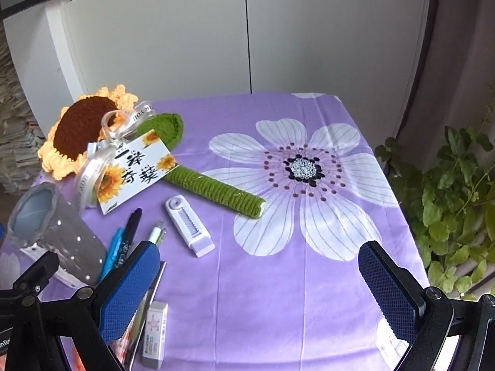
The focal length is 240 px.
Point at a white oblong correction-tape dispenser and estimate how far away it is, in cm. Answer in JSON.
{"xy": [189, 227], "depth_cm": 22.3}
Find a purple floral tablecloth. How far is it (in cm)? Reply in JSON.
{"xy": [300, 314], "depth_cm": 17.2}
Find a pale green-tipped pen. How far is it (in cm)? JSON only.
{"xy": [156, 235], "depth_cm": 21.2}
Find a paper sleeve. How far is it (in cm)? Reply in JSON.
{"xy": [155, 335], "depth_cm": 14.8}
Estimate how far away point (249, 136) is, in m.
0.345
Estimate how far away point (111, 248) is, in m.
0.209
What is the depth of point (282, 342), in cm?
15.5
